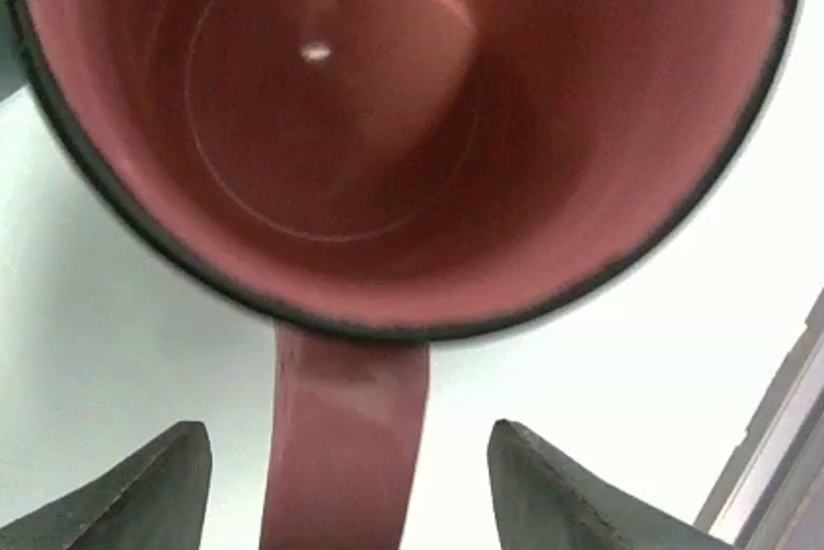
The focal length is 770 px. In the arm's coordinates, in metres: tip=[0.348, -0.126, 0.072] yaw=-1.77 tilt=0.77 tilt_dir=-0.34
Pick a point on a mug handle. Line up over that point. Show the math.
Mug handle: pixel (351, 400)
Spot straight below the gripper: (347, 437)
Offset right in the image ≈ -0.006 m
Offset up in the image ≈ 0.018 m
Image right, in the arm's axes = (cos(yaw), sin(yaw)) = (cos(-1.77), sin(-1.77)) = (-0.198, -0.980)
Image up, in the arm's axes = (-sin(yaw), cos(yaw)) = (0.980, -0.198)
Move = offset right * image right + offset up * image up = -0.006 * (-0.198, -0.980) + 0.018 * (0.980, -0.198) = (0.019, 0.002) m
Goal = tip + move = (0.348, -0.126) + (0.019, 0.002) = (0.367, -0.124) m
Length of the move = sqrt(0.019^2 + 0.002^2) = 0.019 m
Lined up before moving (within 0.02 m)? 0.019 < 0.02, so yes
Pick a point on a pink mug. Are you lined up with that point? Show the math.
Pink mug: pixel (404, 112)
Spot straight below the gripper: (347, 437)
Offset right in the image ≈ 0.020 m
Offset up in the image ≈ 0.069 m
Image right, in the arm's axes = (cos(yaw), sin(yaw)) = (cos(-1.77), sin(-1.77)) = (-0.198, -0.980)
Image up, in the arm's axes = (-sin(yaw), cos(yaw)) = (0.980, -0.198)
Move = offset right * image right + offset up * image up = 0.020 * (-0.198, -0.980) + 0.069 * (0.980, -0.198) = (0.064, -0.033) m
Goal = tip + move = (0.348, -0.126) + (0.064, -0.033) = (0.412, -0.159) m
Length of the move = sqrt(0.064^2 + (-0.033)^2) = 0.072 m
Lined up (within 0.02 m)? 0.072 >= 0.02, so no
